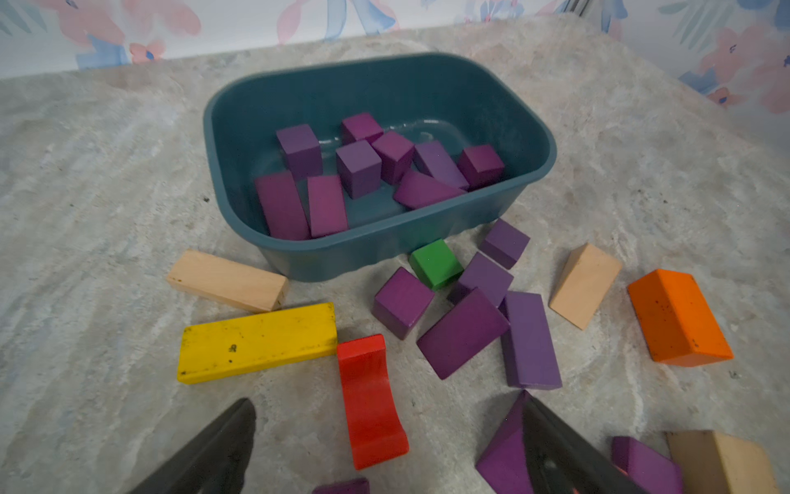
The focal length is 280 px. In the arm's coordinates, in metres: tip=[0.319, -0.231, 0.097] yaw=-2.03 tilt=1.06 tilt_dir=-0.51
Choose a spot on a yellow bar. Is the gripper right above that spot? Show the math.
Yellow bar: at (251, 343)
Where the gripper would land: (379, 422)
Gap right in the image ≈ -0.078 m
Gap up in the image ≈ 0.037 m
Image right, in the arm's axes = (cos(yaw), sin(yaw)) = (cos(-2.03), sin(-2.03)) = (-0.443, -0.896)
Image up, in the arm's axes = (-sin(yaw), cos(yaw)) = (0.896, -0.443)
Move = gap right · image right + gap up · image up = -0.078 · (-0.443, -0.896) + 0.037 · (0.896, -0.443) = (0.068, 0.053) m
New position = tip + move = (0.319, -0.231) + (0.068, 0.053) = (0.387, -0.178) m
Length of the move = √(0.068² + 0.053²) = 0.086 m
Lined up (within 0.02 m)? 0.086 ≥ 0.02, so no
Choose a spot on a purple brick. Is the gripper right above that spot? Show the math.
Purple brick: at (473, 325)
Where the gripper would land: (379, 422)
Gap right in the image ≈ 0.057 m
Gap up in the image ≈ 0.048 m
Image right, in the arm's axes = (cos(yaw), sin(yaw)) = (cos(-2.03), sin(-2.03)) = (-0.443, -0.896)
Image up, in the arm's axes = (-sin(yaw), cos(yaw)) = (0.896, -0.443)
Move = gap right · image right + gap up · image up = 0.057 · (-0.443, -0.896) + 0.048 · (0.896, -0.443) = (0.018, -0.072) m
New position = tip + move = (0.319, -0.231) + (0.018, -0.072) = (0.337, -0.303) m
Length of the move = √(0.018² + (-0.072)²) = 0.074 m
Lined up (within 0.02 m)? 0.074 ≥ 0.02, so no
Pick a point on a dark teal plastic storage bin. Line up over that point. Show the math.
Dark teal plastic storage bin: at (432, 95)
Where the gripper would land: (379, 422)
Gap right in the image ≈ 0.047 m
Gap up in the image ≈ 0.272 m
Image right, in the arm's axes = (cos(yaw), sin(yaw)) = (cos(-2.03), sin(-2.03)) = (-0.443, -0.896)
Image up, in the arm's axes = (-sin(yaw), cos(yaw)) = (0.896, -0.443)
Move = gap right · image right + gap up · image up = 0.047 · (-0.443, -0.896) + 0.272 · (0.896, -0.443) = (0.223, -0.163) m
New position = tip + move = (0.319, -0.231) + (0.223, -0.163) = (0.542, -0.394) m
Length of the move = √(0.223² + (-0.163)²) = 0.276 m
Lined up before the move (within 0.02 m)? 0.276 ≥ 0.02, so no
